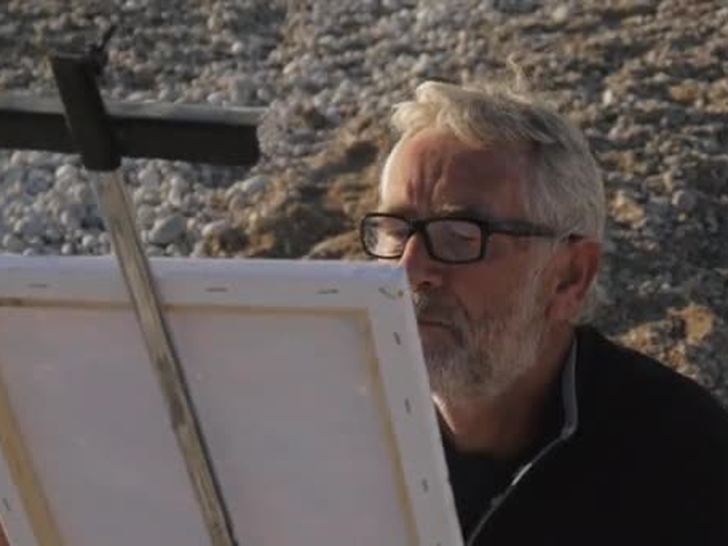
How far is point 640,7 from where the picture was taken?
21.2ft

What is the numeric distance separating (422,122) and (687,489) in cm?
67

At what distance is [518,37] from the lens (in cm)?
637

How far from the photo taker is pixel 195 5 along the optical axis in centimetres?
699

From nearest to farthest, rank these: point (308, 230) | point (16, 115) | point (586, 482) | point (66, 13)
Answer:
point (16, 115) < point (586, 482) < point (308, 230) < point (66, 13)

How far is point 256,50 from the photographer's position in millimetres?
6577

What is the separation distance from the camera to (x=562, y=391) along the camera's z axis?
262cm

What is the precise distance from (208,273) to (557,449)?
1.09m

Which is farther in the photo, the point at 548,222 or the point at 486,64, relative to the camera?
the point at 486,64

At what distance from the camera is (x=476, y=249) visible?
245cm

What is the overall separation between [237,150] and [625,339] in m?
3.25

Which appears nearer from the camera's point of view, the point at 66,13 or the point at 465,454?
the point at 465,454

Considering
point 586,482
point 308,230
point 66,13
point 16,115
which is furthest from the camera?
point 66,13

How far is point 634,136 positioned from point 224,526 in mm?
4010

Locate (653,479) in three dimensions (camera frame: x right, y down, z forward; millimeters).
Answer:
(415, 296, 2492)

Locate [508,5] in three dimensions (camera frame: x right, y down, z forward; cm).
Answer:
(55, -102, 667)

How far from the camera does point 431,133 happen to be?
101 inches

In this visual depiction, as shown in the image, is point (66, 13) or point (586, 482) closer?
point (586, 482)

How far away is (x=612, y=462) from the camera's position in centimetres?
251

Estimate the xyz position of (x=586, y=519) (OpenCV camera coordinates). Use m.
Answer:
(0.31, 0.35, 2.46)

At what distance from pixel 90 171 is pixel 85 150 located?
18 mm

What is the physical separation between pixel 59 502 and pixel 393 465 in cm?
39

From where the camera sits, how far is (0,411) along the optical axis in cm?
175
